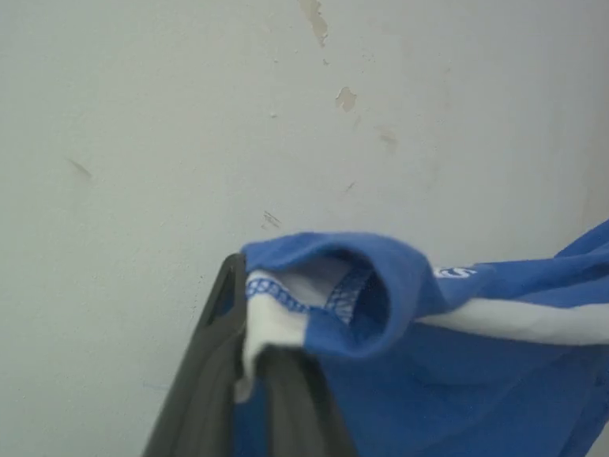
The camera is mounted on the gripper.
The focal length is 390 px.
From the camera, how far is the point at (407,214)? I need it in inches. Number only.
12.6
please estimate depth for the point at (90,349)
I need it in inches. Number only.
8.5
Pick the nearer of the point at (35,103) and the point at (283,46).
point at (35,103)
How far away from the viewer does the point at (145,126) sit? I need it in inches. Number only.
9.3
